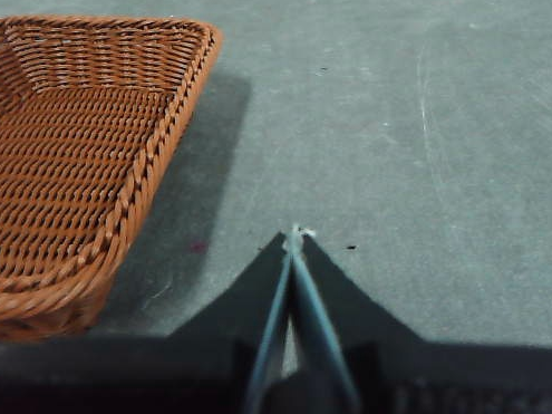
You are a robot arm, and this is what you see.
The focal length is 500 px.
Q: Give the straight-line distance between the basket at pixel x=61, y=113 and the tool tip. Answer in cm. Roughly is fine.
A: 31cm from the fingertips.
